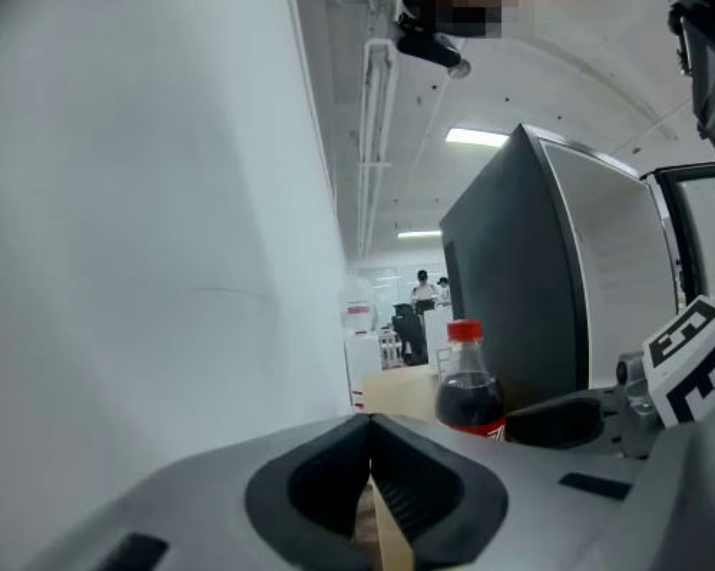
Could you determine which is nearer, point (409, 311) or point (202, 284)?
point (202, 284)

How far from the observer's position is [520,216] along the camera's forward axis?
26.4cm

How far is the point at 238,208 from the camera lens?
293 mm

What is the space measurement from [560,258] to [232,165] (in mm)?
450

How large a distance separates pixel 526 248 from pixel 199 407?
1.406ft

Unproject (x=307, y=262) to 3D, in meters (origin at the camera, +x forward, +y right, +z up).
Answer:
(0.756, -0.177, 0.082)

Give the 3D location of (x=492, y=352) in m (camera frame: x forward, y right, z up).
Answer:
(0.355, 0.256, -0.123)

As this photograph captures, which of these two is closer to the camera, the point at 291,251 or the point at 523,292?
the point at 523,292

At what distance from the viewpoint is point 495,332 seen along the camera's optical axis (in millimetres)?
347

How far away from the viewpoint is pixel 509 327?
1.007 ft

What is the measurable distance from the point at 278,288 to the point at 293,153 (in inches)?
19.88

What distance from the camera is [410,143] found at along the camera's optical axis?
2.892m

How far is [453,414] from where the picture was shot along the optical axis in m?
0.150

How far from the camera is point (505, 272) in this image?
0.314 meters

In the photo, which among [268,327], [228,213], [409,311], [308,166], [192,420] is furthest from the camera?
[409,311]

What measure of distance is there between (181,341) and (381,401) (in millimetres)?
604

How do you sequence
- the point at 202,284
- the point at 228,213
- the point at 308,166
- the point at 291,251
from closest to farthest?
the point at 202,284, the point at 228,213, the point at 291,251, the point at 308,166

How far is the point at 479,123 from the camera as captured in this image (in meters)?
2.392

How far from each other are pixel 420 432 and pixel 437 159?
12.910 feet

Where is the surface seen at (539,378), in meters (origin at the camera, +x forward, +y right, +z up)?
(0.231, 0.258, -0.126)

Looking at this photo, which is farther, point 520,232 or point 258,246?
point 258,246

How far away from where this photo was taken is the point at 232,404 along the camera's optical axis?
20.1cm

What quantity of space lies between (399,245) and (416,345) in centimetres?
234.4
